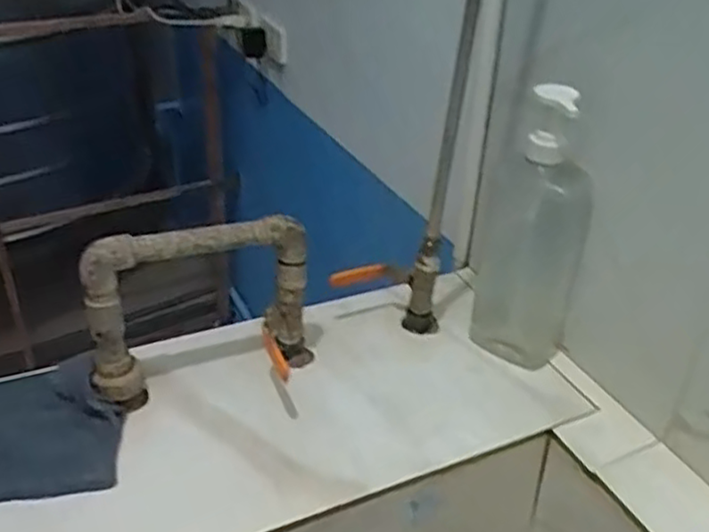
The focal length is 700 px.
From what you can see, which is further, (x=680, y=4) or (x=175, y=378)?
(x=175, y=378)

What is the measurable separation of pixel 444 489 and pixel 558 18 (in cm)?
45.1

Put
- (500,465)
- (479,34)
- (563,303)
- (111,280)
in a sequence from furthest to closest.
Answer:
(479,34) > (563,303) > (500,465) > (111,280)

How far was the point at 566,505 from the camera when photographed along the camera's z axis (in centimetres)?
68.7

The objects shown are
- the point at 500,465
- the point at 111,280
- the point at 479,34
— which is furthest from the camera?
the point at 479,34

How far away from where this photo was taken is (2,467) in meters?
0.581

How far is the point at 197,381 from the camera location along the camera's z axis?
0.674 meters

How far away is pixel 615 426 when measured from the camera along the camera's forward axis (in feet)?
2.133

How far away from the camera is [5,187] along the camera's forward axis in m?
1.620

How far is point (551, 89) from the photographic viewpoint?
60.4 cm

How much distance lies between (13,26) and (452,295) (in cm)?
110.0

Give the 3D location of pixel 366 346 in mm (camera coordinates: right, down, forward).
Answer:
(12, 85, 733)

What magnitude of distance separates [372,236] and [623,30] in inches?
36.85

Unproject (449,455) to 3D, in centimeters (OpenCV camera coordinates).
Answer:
(8.3, 16.7, 61.2)

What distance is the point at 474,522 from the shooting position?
2.151 feet

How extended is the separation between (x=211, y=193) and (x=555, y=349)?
126.5 centimetres

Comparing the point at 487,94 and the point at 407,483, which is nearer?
the point at 407,483

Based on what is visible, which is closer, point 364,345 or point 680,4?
point 680,4

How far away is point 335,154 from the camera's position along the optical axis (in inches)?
57.14

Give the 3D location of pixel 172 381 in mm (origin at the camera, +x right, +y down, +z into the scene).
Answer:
(-175, 111, 680)

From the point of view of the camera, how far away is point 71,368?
62.7 cm

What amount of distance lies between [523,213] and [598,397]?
0.198 meters

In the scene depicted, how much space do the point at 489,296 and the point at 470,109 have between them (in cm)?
23.6
